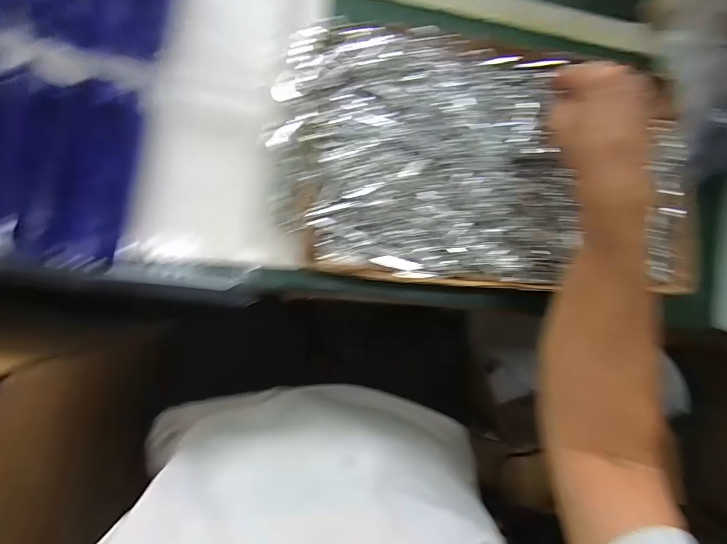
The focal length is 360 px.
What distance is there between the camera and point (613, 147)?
0.951 ft

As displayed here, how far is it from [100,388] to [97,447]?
71mm

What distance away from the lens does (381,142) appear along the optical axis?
1.150 feet

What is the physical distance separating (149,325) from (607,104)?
0.592 meters

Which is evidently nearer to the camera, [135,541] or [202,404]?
[135,541]

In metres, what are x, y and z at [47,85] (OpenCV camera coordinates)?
(-0.292, -0.172, 0.333)

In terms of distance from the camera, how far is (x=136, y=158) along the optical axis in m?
0.350

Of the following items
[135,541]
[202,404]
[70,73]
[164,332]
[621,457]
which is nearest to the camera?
[135,541]

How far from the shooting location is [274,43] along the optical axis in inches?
14.82

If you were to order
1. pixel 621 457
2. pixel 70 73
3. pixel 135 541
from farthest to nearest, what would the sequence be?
pixel 70 73, pixel 621 457, pixel 135 541

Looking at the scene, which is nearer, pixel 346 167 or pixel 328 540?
pixel 328 540

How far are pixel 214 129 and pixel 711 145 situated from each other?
58.3 centimetres

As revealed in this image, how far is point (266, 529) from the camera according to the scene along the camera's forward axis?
0.958 ft

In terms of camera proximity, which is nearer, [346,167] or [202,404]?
[346,167]

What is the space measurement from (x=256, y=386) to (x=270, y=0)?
1.503ft

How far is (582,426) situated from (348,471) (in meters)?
0.223

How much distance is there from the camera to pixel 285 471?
0.343 meters

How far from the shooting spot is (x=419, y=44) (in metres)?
0.368

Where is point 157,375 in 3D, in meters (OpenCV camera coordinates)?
(-0.298, 0.149, 0.522)

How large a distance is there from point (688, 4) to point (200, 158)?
56.1cm

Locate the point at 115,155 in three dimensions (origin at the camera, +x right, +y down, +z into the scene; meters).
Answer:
(-0.237, -0.111, 0.344)

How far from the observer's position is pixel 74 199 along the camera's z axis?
332mm

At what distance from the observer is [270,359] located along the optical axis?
1.631 feet
